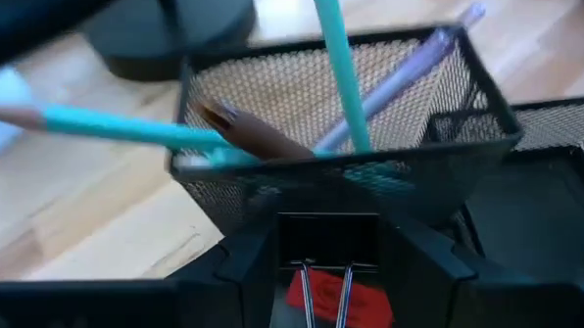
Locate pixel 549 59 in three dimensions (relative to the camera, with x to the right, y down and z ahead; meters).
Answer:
(0.201, -0.082, 0.240)

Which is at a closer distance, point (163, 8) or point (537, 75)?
point (537, 75)

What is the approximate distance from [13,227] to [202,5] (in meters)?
0.223

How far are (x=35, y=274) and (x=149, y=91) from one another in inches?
5.98

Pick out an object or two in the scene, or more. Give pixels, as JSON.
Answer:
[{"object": "black binder clip", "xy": [326, 233]}, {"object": "wire handles", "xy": [344, 300]}]

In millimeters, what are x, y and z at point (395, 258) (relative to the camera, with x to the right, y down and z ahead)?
(28, 25, 84)

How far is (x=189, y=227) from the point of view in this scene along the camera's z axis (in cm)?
19.2

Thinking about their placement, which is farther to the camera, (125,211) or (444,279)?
(125,211)

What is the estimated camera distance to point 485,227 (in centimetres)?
16.4

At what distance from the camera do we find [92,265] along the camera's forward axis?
18.5 cm

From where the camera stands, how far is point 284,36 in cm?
29.2

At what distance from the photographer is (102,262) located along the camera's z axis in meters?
0.185

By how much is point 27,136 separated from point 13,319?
28.0 centimetres

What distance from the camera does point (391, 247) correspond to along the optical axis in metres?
0.086

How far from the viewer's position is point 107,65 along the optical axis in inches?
10.79

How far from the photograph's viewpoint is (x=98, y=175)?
0.730 feet

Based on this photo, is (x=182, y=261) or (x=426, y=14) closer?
(x=182, y=261)

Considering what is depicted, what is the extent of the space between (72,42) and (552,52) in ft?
1.432
